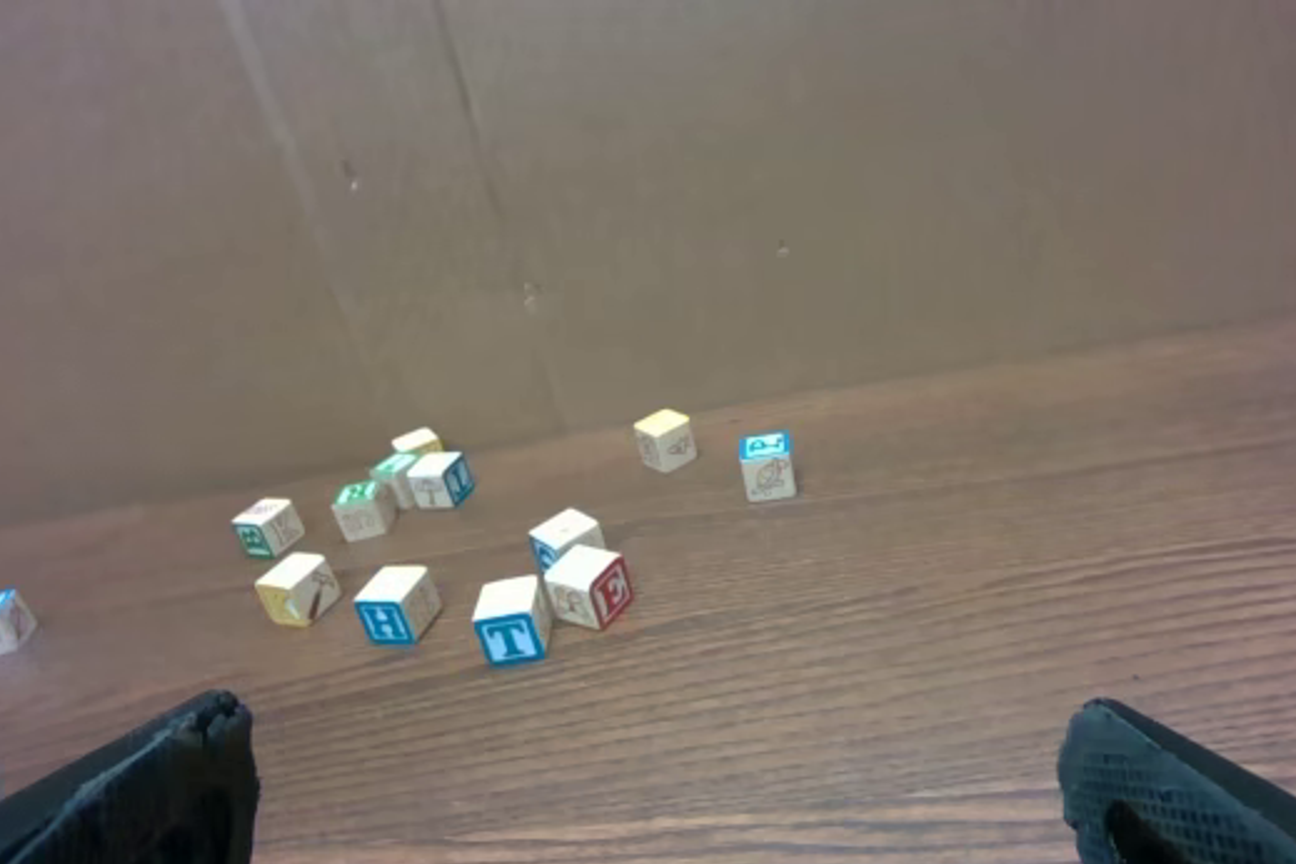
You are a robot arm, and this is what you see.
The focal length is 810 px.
Suppose the image is mirrored so that its top and bottom trade places. Is the blue-faced cube at (398, 600) then on the right or left side?

left

To push the green-faced cube at (270, 528) away from the cream cube at (665, 438), which side of the green-faced cube at (270, 528) does my hand go on, right or left, from the camera's view?

right

Numbering the items starting from the image's right edge, which gets number 1, the green-faced cube at (270, 528) or the cream cube at (665, 438)?

the cream cube

